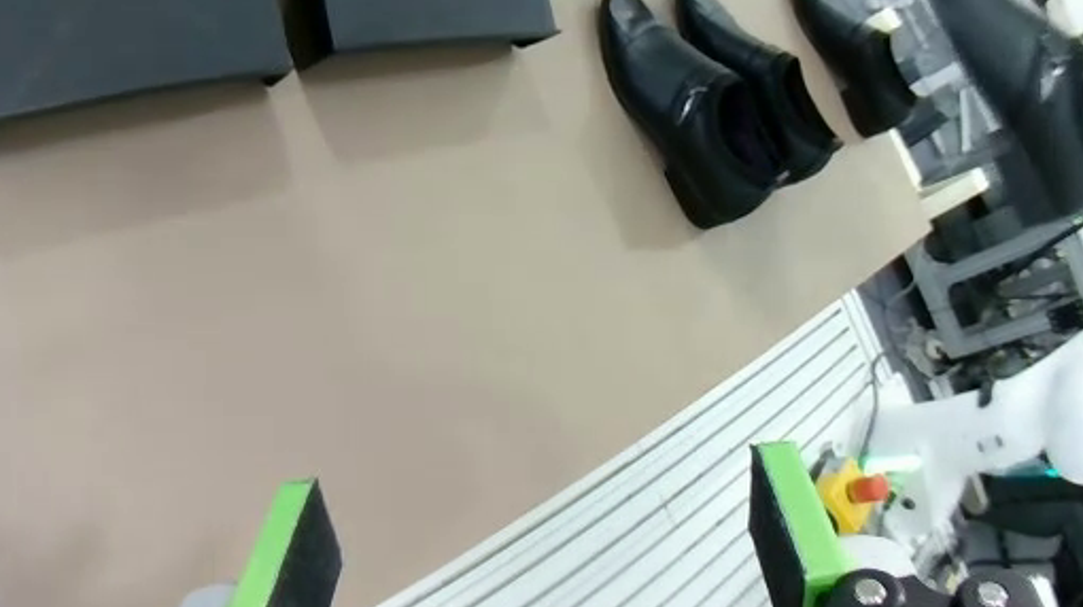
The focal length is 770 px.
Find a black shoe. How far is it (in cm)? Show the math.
Pixel: (693, 109)
Edges: (637, 125), (729, 71)
Size in pixels = sqrt((729 - 637)**2 + (125 - 71)**2) = 107 px
True size ~ 10.5 cm
Depth = focal length * true size / size in pixels = 770 * 10.5 / 107 = 75.6 cm
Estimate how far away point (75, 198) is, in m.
0.44
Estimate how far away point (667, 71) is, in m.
0.72
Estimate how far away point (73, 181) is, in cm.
43.9
